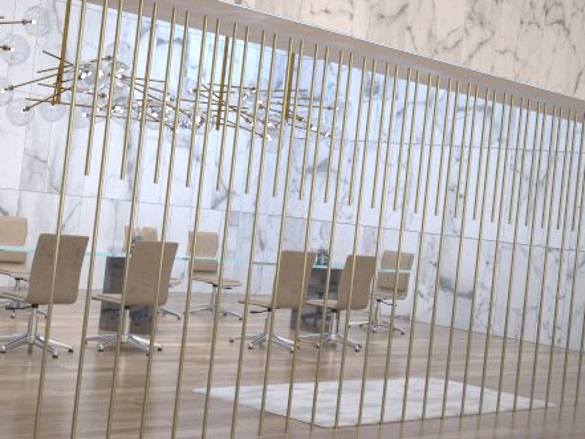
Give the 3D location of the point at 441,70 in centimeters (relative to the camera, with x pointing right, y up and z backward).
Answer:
(106, 106, -844)

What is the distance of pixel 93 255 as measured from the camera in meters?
6.21

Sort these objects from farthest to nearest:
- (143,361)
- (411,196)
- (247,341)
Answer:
(411,196) → (247,341) → (143,361)

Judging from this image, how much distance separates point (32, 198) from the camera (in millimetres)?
15080

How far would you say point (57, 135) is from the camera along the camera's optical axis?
15.3m

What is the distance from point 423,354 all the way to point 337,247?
5.29m

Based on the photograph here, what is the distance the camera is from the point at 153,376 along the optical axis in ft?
29.9

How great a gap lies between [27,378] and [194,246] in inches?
90.5

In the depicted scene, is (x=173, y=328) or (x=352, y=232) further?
(x=352, y=232)

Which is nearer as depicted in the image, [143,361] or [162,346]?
[143,361]

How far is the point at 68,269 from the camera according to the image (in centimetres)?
962

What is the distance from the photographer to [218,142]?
57.1 ft

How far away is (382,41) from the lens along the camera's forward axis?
7.39m

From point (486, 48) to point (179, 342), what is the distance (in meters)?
4.61

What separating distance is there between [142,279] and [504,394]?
3267 millimetres

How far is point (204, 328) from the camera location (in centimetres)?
1283

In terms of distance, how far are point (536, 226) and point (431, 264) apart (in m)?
1.73

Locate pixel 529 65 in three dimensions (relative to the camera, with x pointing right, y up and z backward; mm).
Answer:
(1733, 1127, -8655)

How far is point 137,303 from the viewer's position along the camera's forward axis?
1023cm

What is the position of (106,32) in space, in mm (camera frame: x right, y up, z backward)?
(-2509, 2526, -15711)

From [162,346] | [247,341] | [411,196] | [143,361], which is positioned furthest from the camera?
[411,196]

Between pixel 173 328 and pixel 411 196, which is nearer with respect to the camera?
pixel 173 328

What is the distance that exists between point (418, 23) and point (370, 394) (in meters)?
3.13
